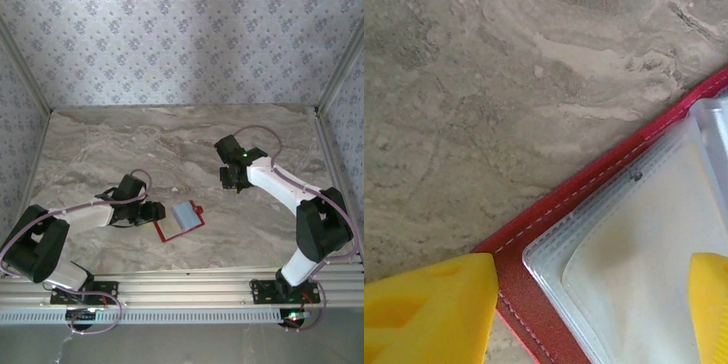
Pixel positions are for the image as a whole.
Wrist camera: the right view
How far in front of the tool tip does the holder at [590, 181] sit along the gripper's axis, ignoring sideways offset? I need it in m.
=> 0.021 meters.
